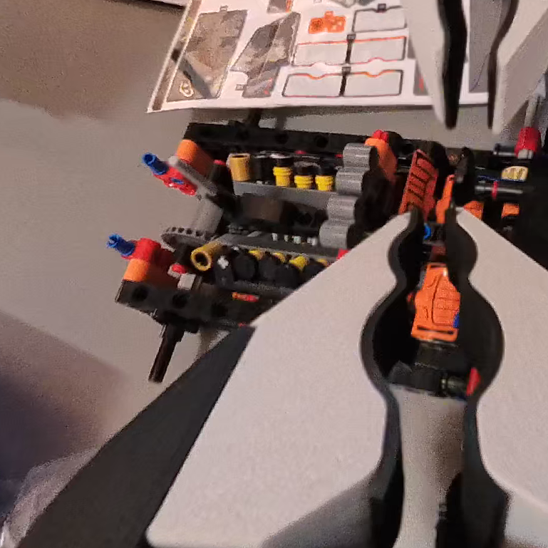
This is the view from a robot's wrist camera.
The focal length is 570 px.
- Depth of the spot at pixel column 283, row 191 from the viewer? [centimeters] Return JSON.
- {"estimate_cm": 20.2}
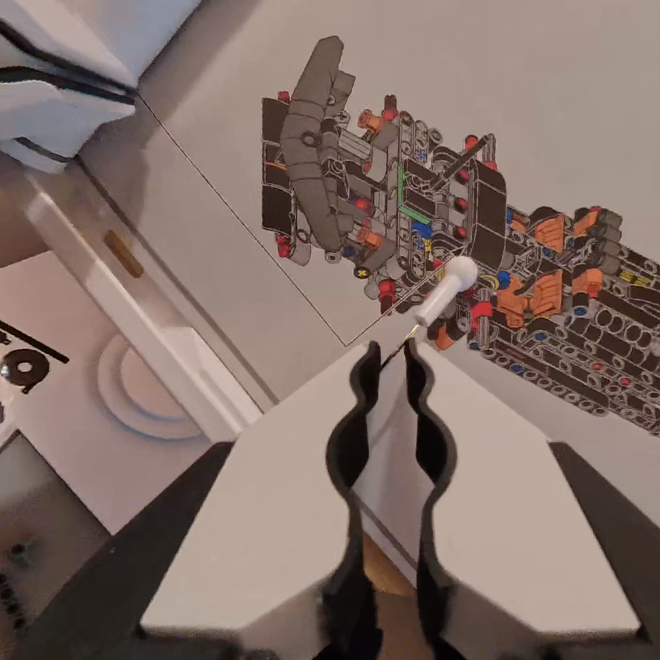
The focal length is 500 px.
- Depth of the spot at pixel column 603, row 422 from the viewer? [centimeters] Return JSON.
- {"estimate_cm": 14.9}
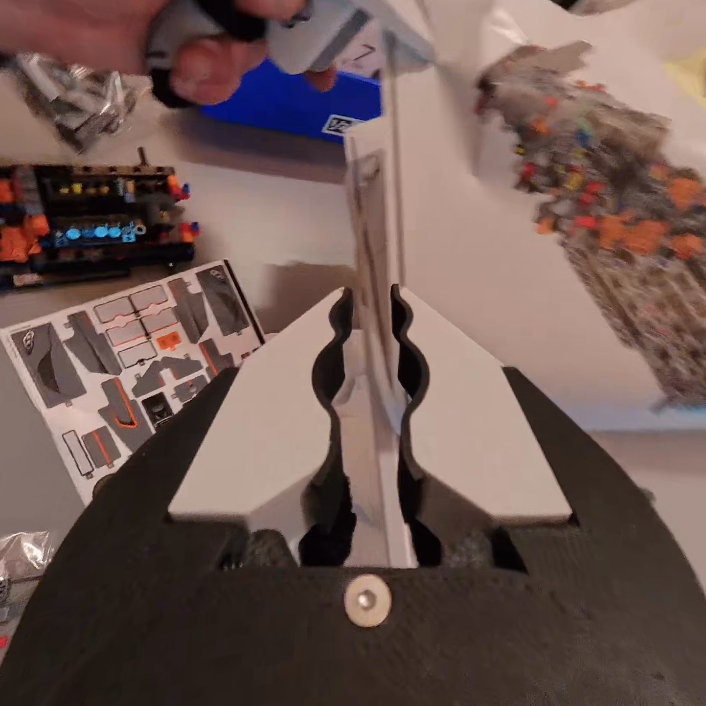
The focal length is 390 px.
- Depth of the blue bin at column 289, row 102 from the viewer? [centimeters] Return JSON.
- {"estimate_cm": 34.9}
